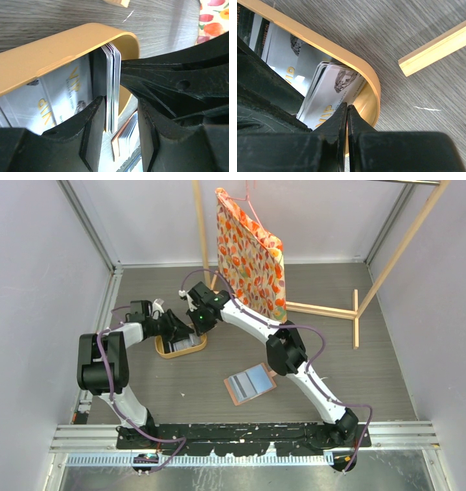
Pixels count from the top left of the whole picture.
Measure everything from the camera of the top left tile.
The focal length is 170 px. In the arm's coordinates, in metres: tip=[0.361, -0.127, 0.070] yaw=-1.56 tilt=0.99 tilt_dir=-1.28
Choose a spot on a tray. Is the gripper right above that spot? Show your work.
Tray: pixel (33, 70)
Going straight down, the gripper lands at: (90, 83)
Gap right in the image ≈ -0.056 m
Gap up in the image ≈ 0.057 m
Image right, in the arm's axes = (cos(yaw), sin(yaw)) = (cos(-1.56), sin(-1.56)) = (0.011, -1.000)
Image up, in the arm's axes = (-sin(yaw), cos(yaw)) = (1.000, 0.011)
Move = gap right * image right + gap up * image up = -0.056 * (0.011, -1.000) + 0.057 * (1.000, 0.011) = (0.056, 0.057) m
Target = tip + move = (0.361, -0.127) + (0.056, 0.057) = (0.417, -0.070) m
Length of the move = sqrt(0.056^2 + 0.057^2) = 0.080 m
Lined up (within 0.02 m)? 0.080 >= 0.02, so no
